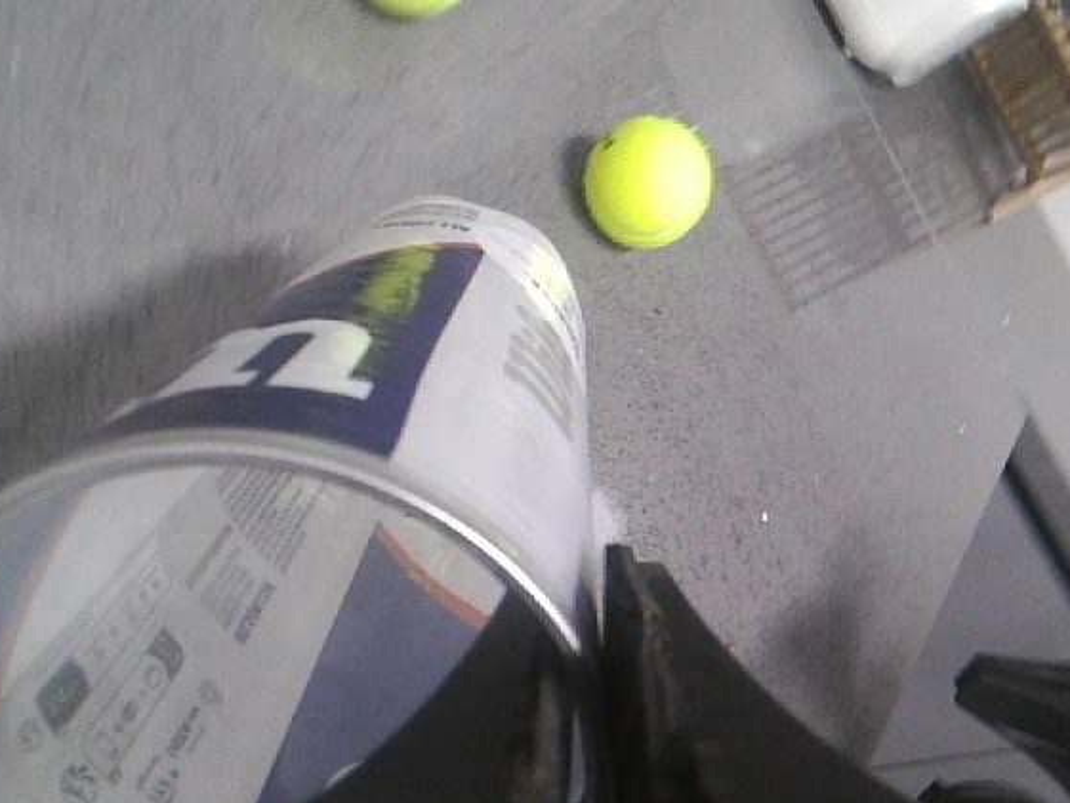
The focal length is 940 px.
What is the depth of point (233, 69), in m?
0.344
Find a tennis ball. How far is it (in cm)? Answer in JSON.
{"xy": [647, 182], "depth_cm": 46.1}
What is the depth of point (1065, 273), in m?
1.235
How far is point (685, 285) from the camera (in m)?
0.534
